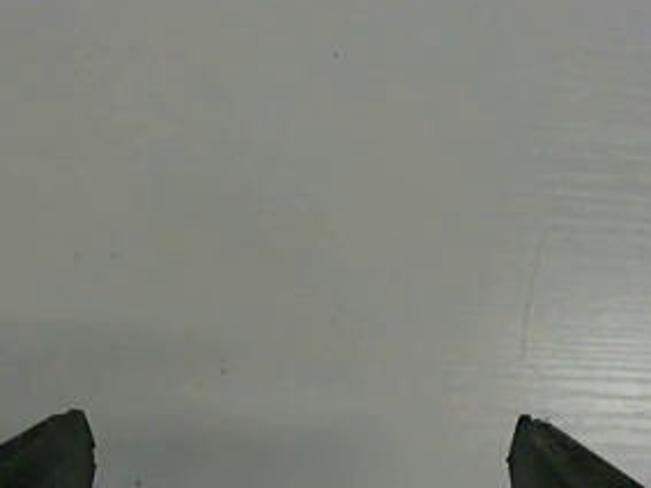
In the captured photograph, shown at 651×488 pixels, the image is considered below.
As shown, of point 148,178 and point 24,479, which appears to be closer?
point 24,479

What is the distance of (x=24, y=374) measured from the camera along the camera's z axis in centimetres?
26.8

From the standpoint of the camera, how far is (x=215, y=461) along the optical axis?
0.854ft

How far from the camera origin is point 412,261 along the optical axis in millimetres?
267

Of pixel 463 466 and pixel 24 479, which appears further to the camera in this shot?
pixel 463 466

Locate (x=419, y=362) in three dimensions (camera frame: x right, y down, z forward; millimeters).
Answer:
(28, 35, 262)

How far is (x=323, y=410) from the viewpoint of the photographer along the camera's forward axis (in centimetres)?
26.1

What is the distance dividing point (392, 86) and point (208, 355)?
3.84 inches

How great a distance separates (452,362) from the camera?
0.857 feet

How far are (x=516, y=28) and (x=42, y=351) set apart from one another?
0.172 meters

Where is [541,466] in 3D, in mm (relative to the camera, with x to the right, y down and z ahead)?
(31, 32, 126)

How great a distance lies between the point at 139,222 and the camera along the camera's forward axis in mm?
273

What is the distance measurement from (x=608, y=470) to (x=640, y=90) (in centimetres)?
18.3

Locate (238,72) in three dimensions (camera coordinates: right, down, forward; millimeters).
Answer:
(-26, -51, 280)

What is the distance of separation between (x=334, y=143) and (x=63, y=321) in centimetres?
9.7

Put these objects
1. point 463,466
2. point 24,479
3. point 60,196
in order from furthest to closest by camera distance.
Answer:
point 60,196 → point 463,466 → point 24,479

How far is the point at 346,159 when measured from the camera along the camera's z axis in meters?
0.273

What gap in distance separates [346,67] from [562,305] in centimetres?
9.6

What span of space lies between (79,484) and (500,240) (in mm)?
159

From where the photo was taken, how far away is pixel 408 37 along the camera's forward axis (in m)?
0.278

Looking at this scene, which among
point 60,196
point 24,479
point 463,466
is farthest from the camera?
point 60,196

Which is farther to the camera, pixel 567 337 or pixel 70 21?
pixel 70 21

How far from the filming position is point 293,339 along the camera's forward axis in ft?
0.869
